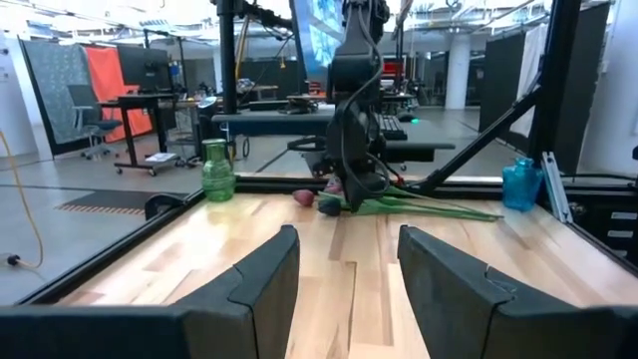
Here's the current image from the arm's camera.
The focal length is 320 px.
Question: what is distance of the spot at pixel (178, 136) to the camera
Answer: approx. 508.9 cm

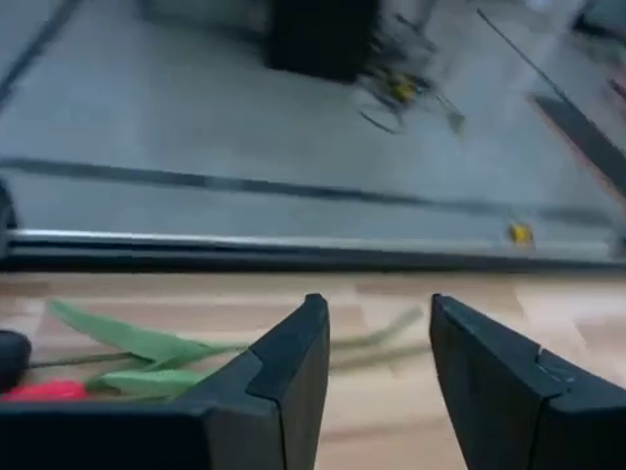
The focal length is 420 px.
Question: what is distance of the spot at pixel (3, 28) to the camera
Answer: approx. 216.5 cm

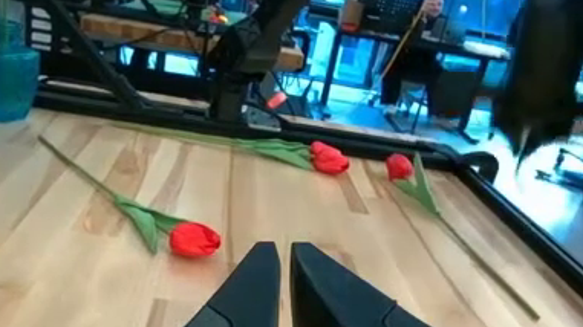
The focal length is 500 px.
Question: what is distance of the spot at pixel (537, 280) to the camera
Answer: approx. 51.0 cm

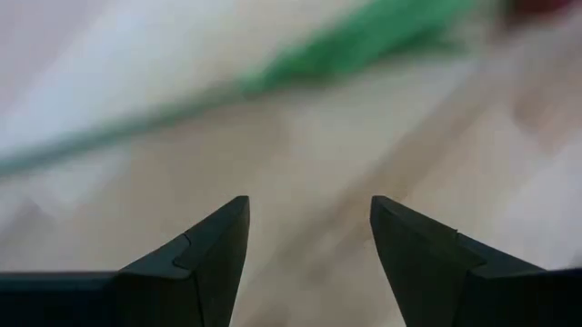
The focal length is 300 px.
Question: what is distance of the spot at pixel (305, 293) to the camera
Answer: approx. 13.0 cm

